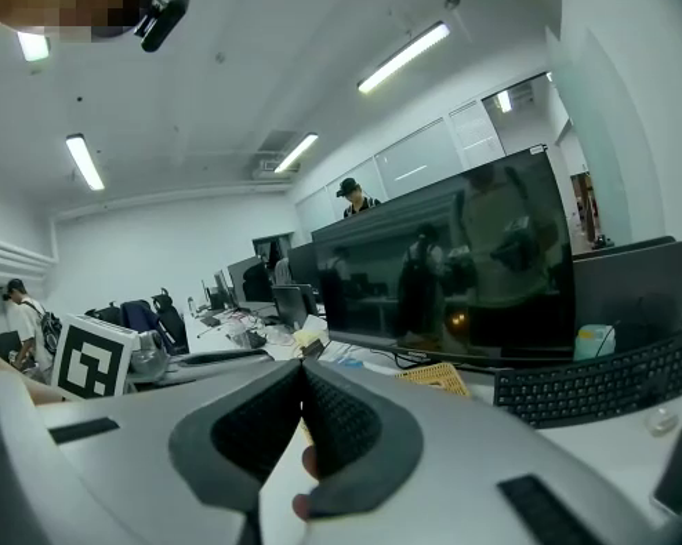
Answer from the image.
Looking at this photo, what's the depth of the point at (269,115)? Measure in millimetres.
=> I'd say 2672 millimetres.
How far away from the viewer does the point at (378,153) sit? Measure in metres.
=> It's about 2.951 metres away.
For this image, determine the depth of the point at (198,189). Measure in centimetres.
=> The camera is 302.7 centimetres from the point at (198,189).
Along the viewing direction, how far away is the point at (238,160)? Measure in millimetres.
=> I'd estimate 3555 millimetres.
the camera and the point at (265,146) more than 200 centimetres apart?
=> yep
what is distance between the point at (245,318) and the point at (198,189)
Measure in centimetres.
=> roughly 295.7 centimetres
